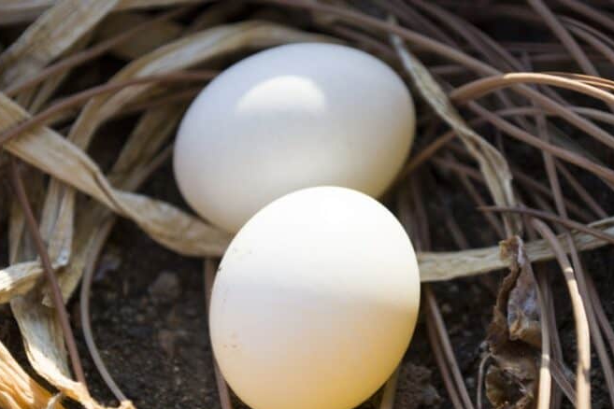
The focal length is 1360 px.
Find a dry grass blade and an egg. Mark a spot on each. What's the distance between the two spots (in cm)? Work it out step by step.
Dry grass blade: pixel (532, 247), depth ~ 21.5 cm
Egg: pixel (291, 129), depth ~ 21.6 cm
Difference across the image ~ 4.3 cm
Depth difference = 21.6 - 21.5 = 0.1 cm
Total distance = sqrt(difference across the image**2 + depth difference**2) = sqrt(4.3**2 + 0.1**2) = 4.3 cm
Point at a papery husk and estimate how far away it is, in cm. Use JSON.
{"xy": [514, 361], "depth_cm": 19.8}
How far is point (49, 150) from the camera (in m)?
0.228
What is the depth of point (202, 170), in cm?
22.1
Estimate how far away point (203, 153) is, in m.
0.221
